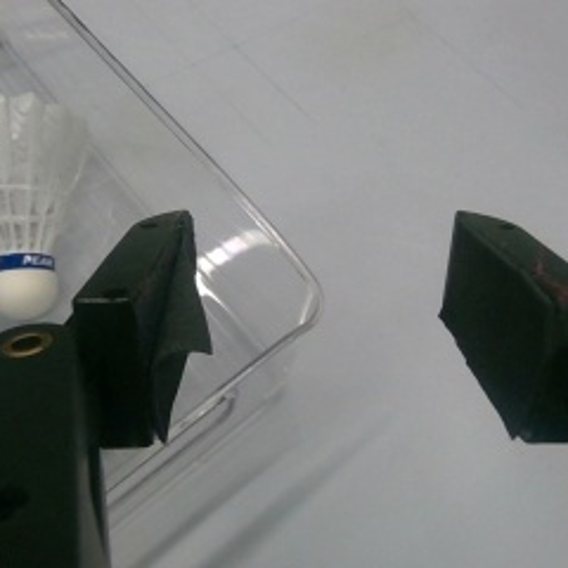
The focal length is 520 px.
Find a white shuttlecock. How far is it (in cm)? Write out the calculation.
Position in the image: (1, 143)
Opposite edges: (3, 95), (3, 313)
Span in the image = 313 − 95 = 218 px
Actual span ≈ 7.9 cm
Distance = focal length × actual span / span in the image = 520 × 7.9 / 218 = 18.8 cm
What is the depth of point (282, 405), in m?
0.21
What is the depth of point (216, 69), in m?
0.29
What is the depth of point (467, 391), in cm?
23.1
